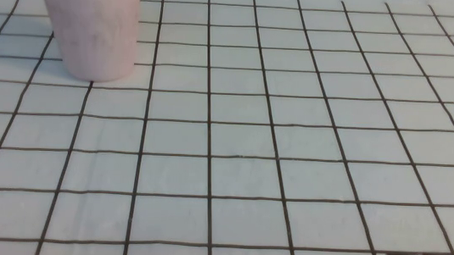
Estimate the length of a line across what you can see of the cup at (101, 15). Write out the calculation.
Actual size ≈ 6.0 cm
Edge pixels: (49, 15), (138, 15)
Size in pixels = 138 - 49 = 89 px
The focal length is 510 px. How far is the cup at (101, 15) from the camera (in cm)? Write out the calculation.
Depth = focal length × actual size / size in pixels = 510 × 6.0 / 89 = 34.4 cm
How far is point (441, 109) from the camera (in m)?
0.377
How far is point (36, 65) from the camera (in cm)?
38.8
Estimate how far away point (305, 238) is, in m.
0.285
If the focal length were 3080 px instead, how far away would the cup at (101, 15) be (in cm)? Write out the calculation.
Depth = focal length × actual size / size in pixels = 3080 × 6.0 / 89 = 207.6 cm
